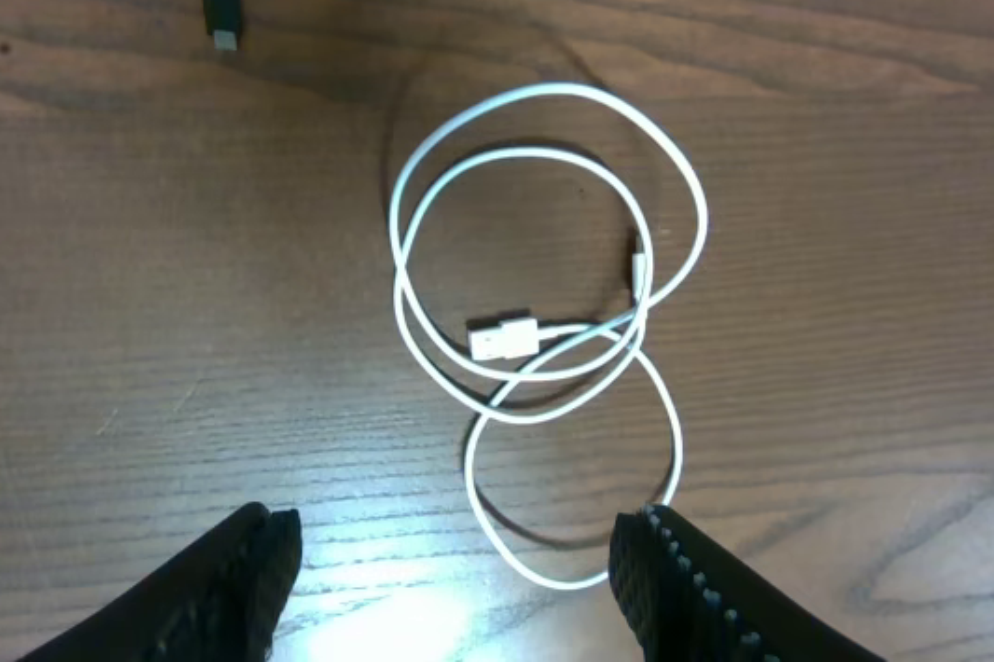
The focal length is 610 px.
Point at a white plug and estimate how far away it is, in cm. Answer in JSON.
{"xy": [510, 342], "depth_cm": 22.7}
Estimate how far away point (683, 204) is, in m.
0.243
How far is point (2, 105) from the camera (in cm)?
18.9
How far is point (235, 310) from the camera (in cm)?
20.9
